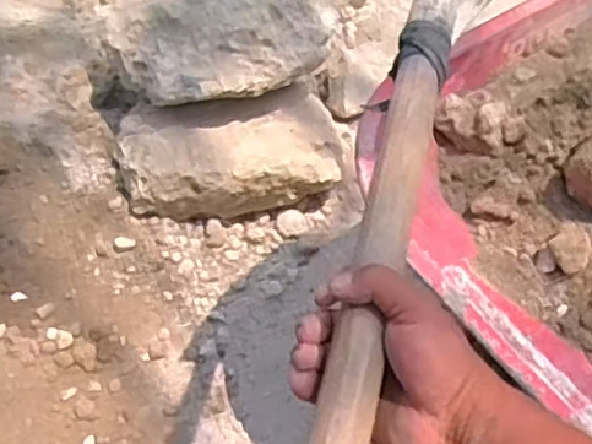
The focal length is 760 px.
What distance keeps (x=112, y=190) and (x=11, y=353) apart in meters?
0.323

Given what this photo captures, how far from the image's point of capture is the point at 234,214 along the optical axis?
1375mm

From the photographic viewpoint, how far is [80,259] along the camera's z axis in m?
1.336

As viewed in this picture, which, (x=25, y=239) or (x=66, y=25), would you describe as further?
(x=66, y=25)

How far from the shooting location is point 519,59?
3.336ft

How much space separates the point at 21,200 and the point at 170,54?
1.236 ft

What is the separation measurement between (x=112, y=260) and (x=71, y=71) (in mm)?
361

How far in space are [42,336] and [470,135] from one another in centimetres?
77.9

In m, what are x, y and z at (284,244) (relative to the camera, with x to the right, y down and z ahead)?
(-0.020, 0.042, 1.396)

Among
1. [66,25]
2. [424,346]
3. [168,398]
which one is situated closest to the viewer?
[424,346]

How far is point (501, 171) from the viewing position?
916 millimetres

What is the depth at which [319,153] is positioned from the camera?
1.351 m

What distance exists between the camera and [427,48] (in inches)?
22.55

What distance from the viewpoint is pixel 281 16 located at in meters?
1.265

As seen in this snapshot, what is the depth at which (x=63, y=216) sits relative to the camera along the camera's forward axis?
4.410ft

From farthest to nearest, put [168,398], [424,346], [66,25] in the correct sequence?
[66,25], [168,398], [424,346]

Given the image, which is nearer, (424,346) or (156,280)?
(424,346)

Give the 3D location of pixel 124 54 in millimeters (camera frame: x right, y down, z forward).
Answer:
(-287, -280, 1253)

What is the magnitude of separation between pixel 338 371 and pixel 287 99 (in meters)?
1.011

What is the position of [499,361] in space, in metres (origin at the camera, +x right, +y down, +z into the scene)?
(0.199, 0.136, 0.747)

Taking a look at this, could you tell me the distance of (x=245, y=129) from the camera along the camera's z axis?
4.407 ft

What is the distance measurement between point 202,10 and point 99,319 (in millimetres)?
553

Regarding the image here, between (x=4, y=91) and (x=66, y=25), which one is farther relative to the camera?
(x=66, y=25)
